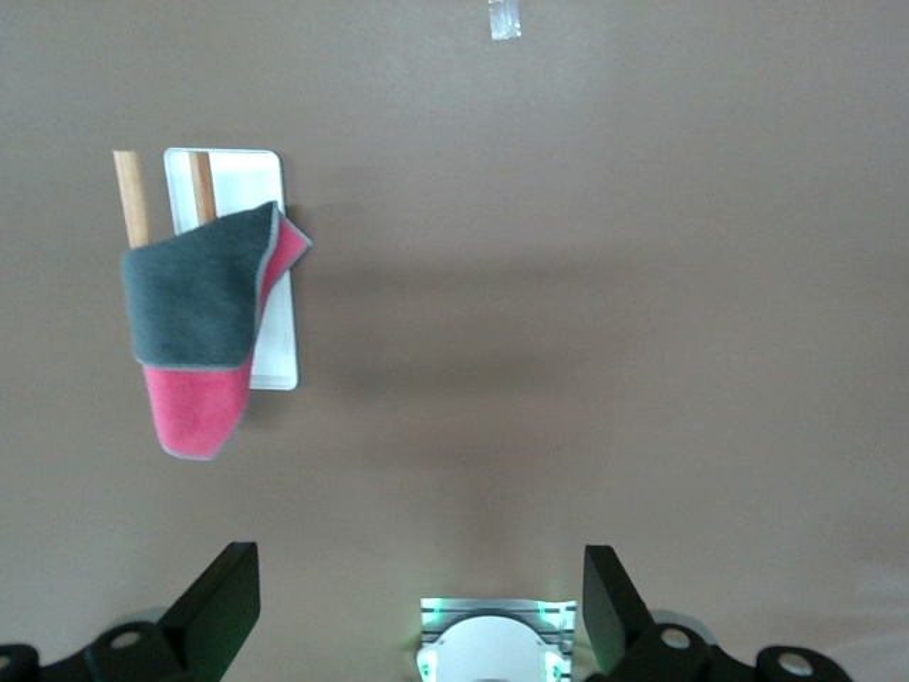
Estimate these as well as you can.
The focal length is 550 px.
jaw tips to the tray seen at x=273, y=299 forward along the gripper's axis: 386 millimetres
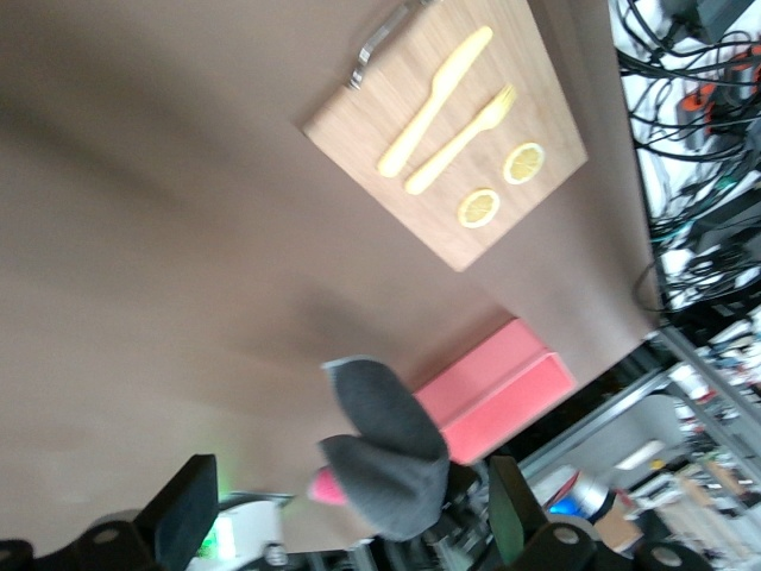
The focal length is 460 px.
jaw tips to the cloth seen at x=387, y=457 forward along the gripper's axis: 314 millimetres
